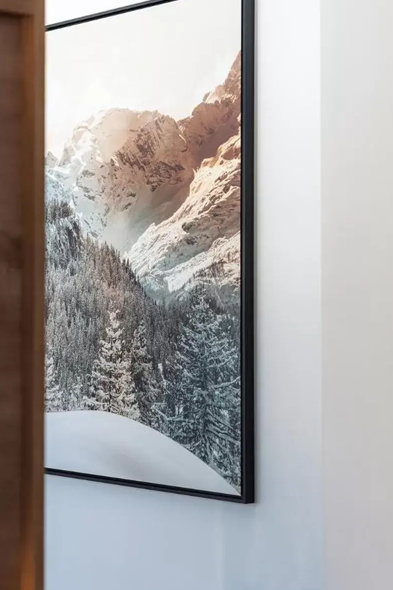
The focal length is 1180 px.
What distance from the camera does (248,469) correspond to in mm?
3278

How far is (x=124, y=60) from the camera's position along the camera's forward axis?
3655mm

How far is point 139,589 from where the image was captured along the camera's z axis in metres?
3.65

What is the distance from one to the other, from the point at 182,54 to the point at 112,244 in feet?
2.10

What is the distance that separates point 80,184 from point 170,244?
0.50m

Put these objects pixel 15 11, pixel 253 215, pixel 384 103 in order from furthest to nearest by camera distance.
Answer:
pixel 253 215 > pixel 384 103 > pixel 15 11

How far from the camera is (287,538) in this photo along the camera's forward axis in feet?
10.6

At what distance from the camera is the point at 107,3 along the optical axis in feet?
12.4

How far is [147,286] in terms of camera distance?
3576mm

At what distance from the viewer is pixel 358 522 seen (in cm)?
281

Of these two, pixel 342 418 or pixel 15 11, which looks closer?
pixel 15 11

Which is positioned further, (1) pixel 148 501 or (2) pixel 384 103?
(1) pixel 148 501

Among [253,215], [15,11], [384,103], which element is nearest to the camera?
[15,11]

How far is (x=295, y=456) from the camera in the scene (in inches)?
126

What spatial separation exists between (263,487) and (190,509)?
30cm

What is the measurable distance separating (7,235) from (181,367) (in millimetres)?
1417

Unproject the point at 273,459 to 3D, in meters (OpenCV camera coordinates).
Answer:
(0.21, 0.45, 3.26)

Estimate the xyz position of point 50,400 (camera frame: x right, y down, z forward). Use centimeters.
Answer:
(-49, 35, 392)

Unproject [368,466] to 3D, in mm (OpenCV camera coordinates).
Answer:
(406, 405, 2795)

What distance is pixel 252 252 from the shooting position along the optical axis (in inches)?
129

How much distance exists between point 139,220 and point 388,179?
105 centimetres

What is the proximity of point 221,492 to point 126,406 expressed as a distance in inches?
18.9

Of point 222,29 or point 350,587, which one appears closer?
point 350,587
